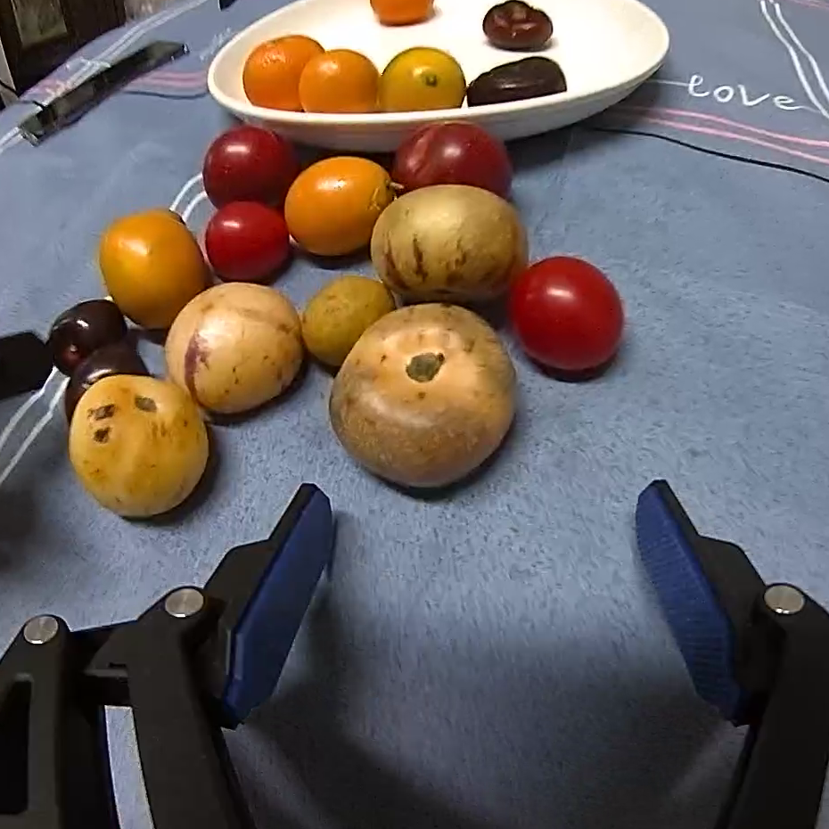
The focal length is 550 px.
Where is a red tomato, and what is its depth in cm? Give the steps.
Location: (564, 313)
Edge pixels: (522, 272), (611, 361)
Span in the image = sqrt((611 - 522)^2 + (361 - 272)^2) = 126 px
Real span ≈ 3.3 cm
Depth = focal length * real span / span in the image = 550 * 3.3 / 126 = 14.4 cm
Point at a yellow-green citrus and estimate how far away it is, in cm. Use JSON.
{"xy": [422, 79], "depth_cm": 20.0}
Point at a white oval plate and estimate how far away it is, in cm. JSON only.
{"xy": [610, 36], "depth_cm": 28.2}
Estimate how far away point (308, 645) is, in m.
0.106
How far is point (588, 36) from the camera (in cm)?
29.2
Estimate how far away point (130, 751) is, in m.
0.081
